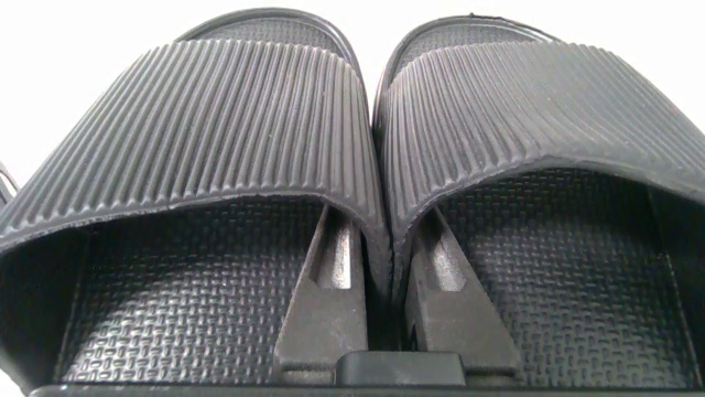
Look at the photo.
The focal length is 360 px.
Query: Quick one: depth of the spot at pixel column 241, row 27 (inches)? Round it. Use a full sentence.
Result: Seen from the camera, the spot at pixel column 241, row 27 lies at a depth of 5 in.
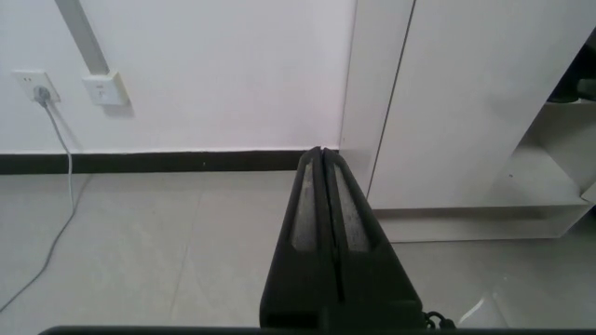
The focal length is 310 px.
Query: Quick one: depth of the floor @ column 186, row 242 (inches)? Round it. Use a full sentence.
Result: Seen from the camera, the floor @ column 186, row 242 lies at a depth of 30 in.
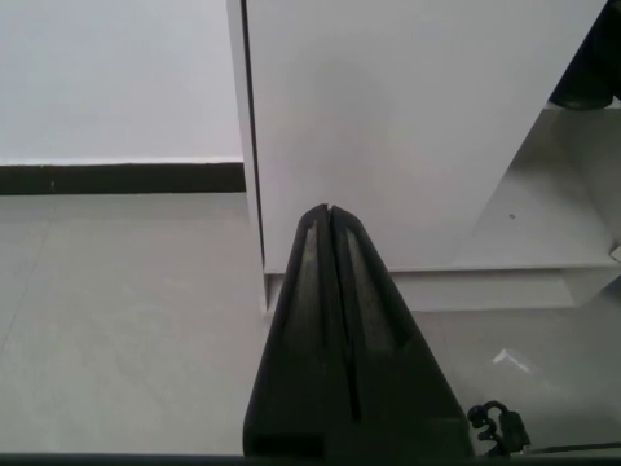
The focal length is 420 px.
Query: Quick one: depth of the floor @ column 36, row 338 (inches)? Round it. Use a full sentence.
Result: Seen from the camera, the floor @ column 36, row 338 lies at a depth of 25 in.
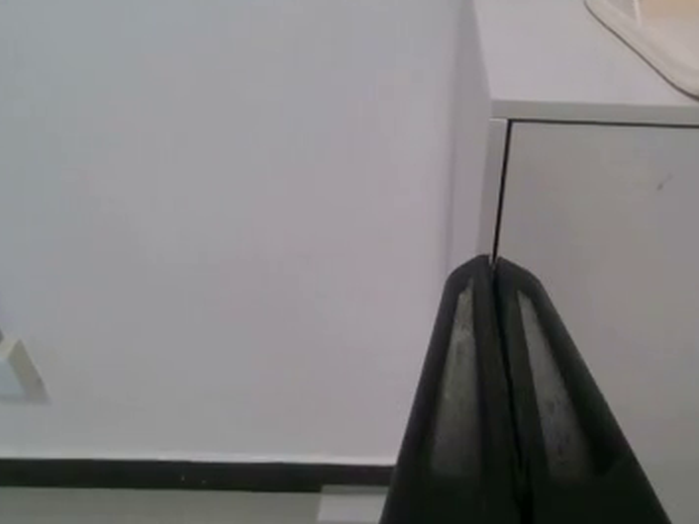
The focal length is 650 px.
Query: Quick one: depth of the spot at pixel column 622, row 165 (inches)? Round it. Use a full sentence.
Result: Seen from the camera, the spot at pixel column 622, row 165 lies at a depth of 14 in.
